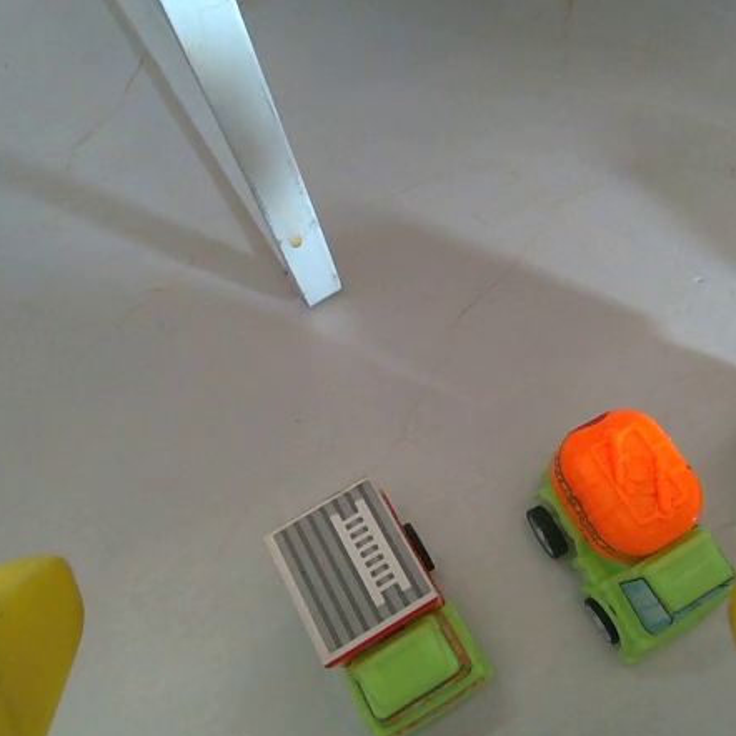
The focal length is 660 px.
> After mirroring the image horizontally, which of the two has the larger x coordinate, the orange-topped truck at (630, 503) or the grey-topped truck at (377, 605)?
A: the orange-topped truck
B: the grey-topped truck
B
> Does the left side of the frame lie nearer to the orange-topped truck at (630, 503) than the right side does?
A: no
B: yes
A
